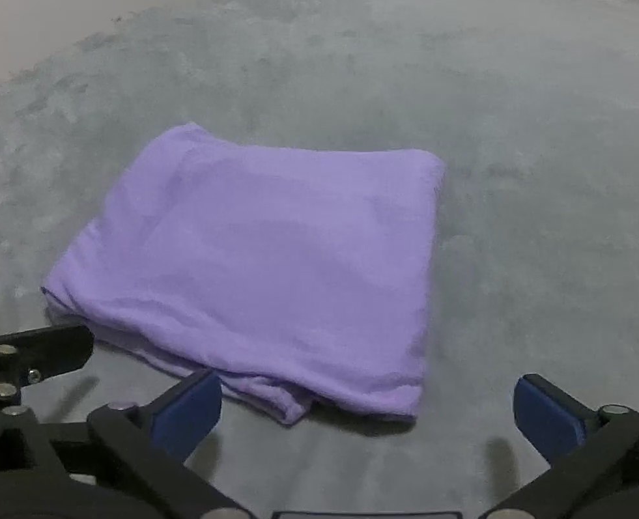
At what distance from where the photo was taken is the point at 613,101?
0.384 meters

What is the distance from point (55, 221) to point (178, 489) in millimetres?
271

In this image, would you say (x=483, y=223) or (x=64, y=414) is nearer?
(x=64, y=414)

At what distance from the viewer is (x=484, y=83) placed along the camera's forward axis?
1.324ft

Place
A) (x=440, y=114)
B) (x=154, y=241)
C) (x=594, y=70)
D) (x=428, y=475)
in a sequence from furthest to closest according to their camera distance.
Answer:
1. (x=594, y=70)
2. (x=440, y=114)
3. (x=154, y=241)
4. (x=428, y=475)

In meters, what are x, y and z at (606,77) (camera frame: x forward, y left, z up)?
(0.436, -0.309, 0.203)

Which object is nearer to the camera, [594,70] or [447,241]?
[447,241]

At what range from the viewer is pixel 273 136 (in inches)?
13.43

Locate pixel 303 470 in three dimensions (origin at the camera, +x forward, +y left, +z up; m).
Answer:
(0.158, 0.007, -0.074)

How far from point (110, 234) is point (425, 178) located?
0.166 metres

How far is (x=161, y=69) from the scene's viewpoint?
0.467m

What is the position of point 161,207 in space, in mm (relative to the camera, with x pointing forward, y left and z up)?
(247, 84, 27)

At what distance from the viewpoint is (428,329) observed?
203mm

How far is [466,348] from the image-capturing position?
19.3 cm

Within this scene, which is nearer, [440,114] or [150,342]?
[150,342]

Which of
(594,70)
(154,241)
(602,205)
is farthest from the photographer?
(594,70)

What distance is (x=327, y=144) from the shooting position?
0.327 m

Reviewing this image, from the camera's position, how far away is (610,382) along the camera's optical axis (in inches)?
6.76

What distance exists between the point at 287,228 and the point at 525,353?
0.394 ft

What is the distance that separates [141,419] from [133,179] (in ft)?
0.624

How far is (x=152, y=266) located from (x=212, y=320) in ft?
0.153

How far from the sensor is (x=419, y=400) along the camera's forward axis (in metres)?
0.176

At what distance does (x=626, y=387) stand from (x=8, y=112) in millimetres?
562
